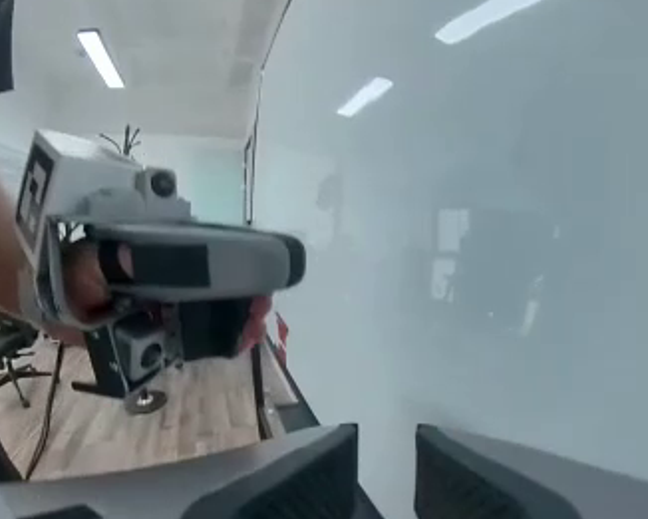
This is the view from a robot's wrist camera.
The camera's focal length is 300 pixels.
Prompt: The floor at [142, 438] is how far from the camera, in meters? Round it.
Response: Approx. 1.64m.

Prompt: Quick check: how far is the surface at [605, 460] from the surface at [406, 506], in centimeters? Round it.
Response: Approx. 20cm.

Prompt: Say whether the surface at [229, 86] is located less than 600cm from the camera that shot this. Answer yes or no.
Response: Yes.

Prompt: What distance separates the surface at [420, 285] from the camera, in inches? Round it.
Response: Approx. 8in.

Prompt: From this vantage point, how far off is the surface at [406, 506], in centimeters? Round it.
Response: Approx. 21cm.

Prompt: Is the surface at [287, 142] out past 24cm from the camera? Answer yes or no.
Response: Yes.

